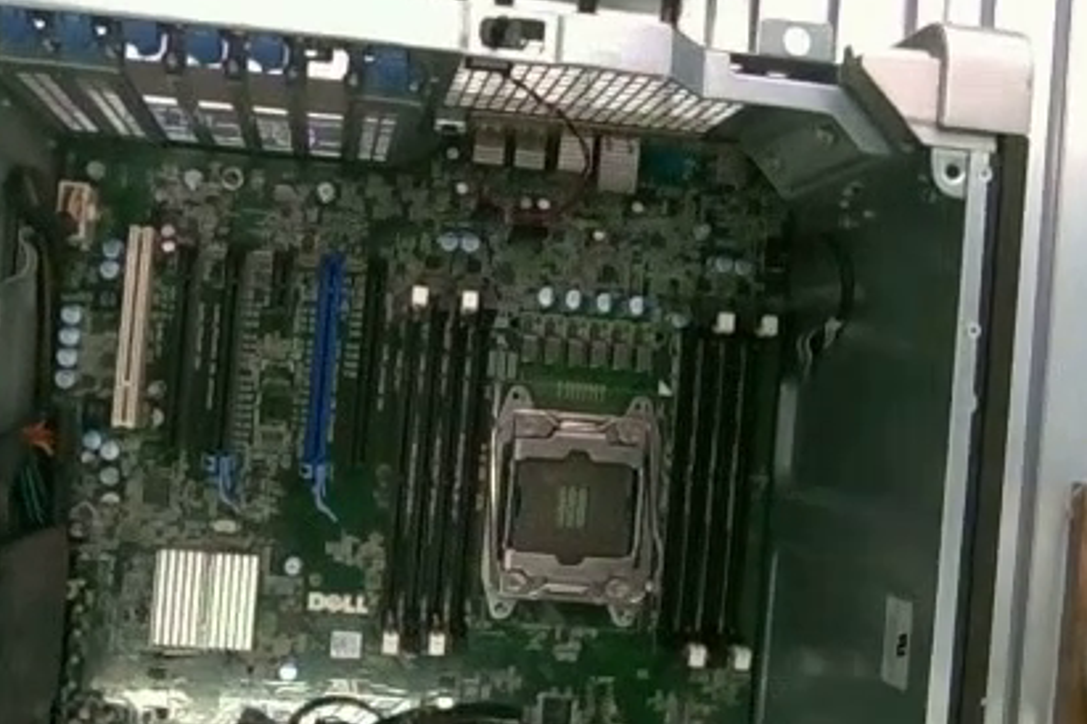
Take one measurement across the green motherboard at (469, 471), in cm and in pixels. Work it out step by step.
True span ≈ 30.9 cm
Edges: (63, 439), (761, 495)
Apparent span = √((761 - 63)² + (495 - 439)²) = 700 px
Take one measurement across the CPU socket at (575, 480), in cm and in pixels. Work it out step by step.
True span ≈ 8.3 cm
Edges: (567, 600), (580, 413)
Apparent span = √((580 - 567)² + (600 - 413)²) = 187 px
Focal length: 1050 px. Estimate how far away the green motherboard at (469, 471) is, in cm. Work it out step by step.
Distance = focal length · true span / apparent span = 1050 · 30.9 / 700 = 46.4 cm
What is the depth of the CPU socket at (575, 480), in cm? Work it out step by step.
Distance = focal length · true span / apparent span = 1050 · 8.3 / 187 = 46.6 cm
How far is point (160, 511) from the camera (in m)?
0.452
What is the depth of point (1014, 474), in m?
0.507
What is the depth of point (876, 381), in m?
0.393
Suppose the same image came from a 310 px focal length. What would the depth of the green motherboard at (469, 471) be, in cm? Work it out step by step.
Distance = focal length · true span / apparent span = 310 · 30.9 / 700 = 13.7 cm
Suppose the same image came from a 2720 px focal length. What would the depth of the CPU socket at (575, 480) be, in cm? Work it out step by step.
Distance = focal length · true span / apparent span = 2720 · 8.3 / 187 = 120.7 cm
